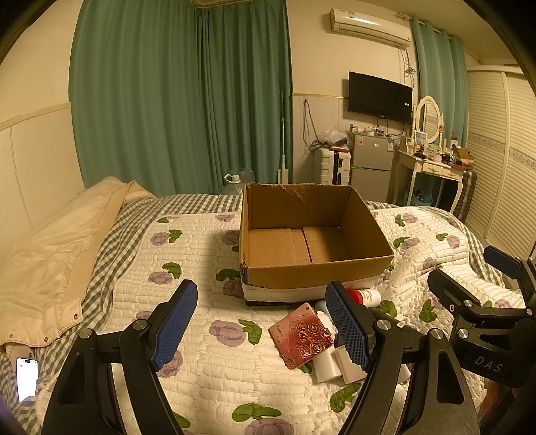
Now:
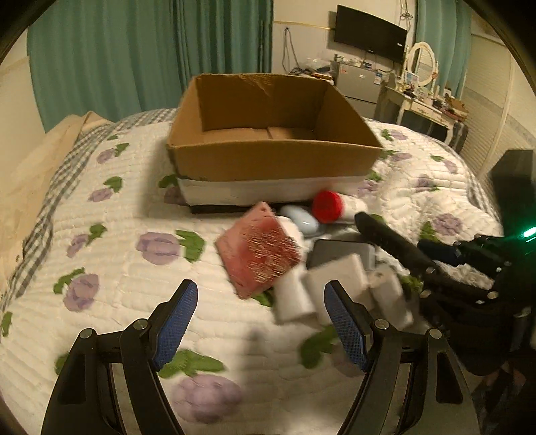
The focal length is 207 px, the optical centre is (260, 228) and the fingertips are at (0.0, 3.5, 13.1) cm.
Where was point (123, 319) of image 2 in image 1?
[206, 384]
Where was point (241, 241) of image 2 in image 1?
[291, 330]
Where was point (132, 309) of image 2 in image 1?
[213, 377]
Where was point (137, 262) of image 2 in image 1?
[213, 344]
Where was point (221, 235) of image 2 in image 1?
[273, 324]
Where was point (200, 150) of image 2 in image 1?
[265, 270]
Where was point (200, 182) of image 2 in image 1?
[260, 288]
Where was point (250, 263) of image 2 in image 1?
[297, 345]
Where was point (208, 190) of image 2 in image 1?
[265, 293]
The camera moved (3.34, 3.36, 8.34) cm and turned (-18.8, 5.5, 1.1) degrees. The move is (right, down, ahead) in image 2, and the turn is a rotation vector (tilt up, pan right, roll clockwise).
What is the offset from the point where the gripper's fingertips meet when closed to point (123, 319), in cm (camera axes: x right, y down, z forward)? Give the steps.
Match in image 1: (206, 384)
Lens distortion: too large to triangulate
Depth ≈ 12.5 cm
Right of the camera ≈ -10.8 cm
Down from the camera ≈ 7.2 cm
From the fingertips = (right, down, depth) − fingertips = (-10.8, 7.2, 12.5) − (0.0, 3.5, 13.1) = (-10.8, 3.7, -0.6) cm
Between the fingers? no
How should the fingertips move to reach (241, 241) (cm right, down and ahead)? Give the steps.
Match in image 1: (291, 330)
Lens distortion: too large to triangulate
Depth ≈ 19.0 cm
Right of the camera = (x − centre x) × depth ÷ focal length = (241 − 260) × 19.0 ÷ 207 = -1.7 cm
Down from the camera = (y − centre y) × depth ÷ focal length = (241 − 228) × 19.0 ÷ 207 = 1.2 cm
From the fingertips = (right, down, depth) − fingertips = (-1.7, 1.2, 19.0) − (0.0, 3.5, 13.1) = (-1.7, -2.3, 5.9) cm
Between the fingers? no
